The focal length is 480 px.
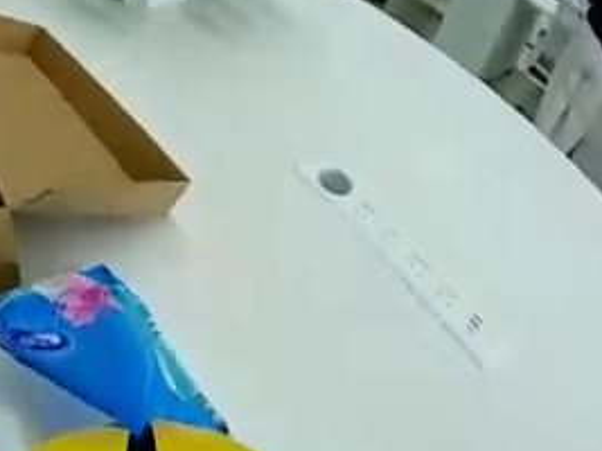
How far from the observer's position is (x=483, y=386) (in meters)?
0.411

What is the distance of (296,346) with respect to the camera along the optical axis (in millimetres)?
371

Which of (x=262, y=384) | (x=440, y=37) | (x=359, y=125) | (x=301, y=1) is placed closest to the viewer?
(x=262, y=384)

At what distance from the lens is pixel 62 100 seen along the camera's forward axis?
0.434m

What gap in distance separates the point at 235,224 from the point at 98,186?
15.9 centimetres

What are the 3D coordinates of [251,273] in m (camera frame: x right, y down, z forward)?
(-0.041, 0.041, 0.401)

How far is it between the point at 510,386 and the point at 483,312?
84 mm

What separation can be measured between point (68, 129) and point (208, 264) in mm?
183

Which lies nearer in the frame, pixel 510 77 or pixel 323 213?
pixel 323 213

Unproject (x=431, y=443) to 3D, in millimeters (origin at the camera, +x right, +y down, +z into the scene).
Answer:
(119, 173, 355)

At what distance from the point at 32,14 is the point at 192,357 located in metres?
0.572

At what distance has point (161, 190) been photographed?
353mm

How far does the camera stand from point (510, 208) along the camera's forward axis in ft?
2.058

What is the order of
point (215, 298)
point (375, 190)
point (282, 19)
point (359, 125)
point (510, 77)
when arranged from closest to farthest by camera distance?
point (215, 298) → point (375, 190) → point (359, 125) → point (282, 19) → point (510, 77)

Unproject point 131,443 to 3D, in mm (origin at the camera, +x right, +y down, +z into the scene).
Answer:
(-35, 50, 95)

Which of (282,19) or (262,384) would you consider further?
(282,19)

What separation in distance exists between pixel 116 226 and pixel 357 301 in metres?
0.222

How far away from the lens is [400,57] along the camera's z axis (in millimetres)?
842

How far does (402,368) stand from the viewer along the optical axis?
1.288 ft

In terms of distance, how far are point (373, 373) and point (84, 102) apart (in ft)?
1.222

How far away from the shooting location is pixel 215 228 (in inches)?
16.51

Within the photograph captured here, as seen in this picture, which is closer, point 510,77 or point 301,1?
point 301,1

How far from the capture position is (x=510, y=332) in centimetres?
47.1
